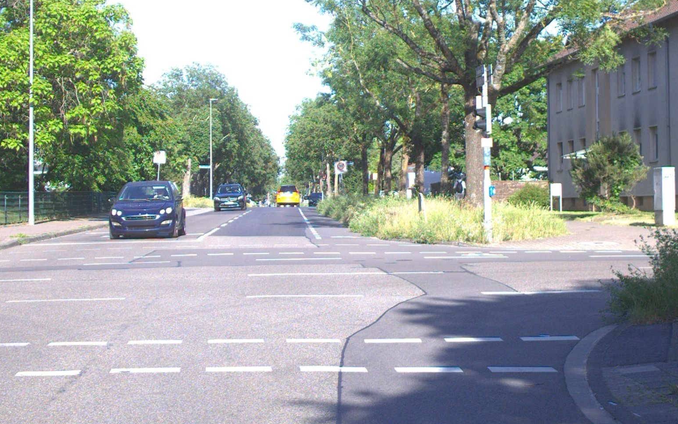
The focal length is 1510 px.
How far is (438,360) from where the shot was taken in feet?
40.0

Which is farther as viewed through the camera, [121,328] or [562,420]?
[121,328]

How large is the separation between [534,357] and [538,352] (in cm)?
28

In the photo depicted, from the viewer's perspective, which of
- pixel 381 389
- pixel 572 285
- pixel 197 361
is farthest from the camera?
pixel 572 285

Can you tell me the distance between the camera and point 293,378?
11.1 m

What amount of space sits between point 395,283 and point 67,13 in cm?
3851

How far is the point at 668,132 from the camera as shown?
57.4 metres

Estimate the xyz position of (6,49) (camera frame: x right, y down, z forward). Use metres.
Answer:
(-11.20, -5.43, 50.64)

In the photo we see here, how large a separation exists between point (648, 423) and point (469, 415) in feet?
3.63

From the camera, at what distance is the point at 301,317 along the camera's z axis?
51.4 feet

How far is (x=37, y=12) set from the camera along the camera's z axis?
58.7m

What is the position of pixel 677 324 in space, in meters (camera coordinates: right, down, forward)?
(3.11, 1.03, 13.94)

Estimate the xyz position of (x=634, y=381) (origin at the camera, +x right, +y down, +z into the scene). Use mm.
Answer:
(2136, 1218, 10956)

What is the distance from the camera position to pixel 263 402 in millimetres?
9964

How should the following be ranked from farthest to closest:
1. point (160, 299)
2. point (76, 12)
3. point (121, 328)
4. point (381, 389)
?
point (76, 12) → point (160, 299) → point (121, 328) → point (381, 389)

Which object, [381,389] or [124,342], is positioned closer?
[381,389]

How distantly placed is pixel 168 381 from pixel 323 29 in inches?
1834

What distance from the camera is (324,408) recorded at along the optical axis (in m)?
9.83

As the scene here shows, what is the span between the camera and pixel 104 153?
66859 mm

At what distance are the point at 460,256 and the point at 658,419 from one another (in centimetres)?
1767

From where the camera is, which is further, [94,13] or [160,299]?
[94,13]

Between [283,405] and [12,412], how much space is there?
1.74 metres

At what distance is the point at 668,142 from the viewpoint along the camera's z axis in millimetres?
57404
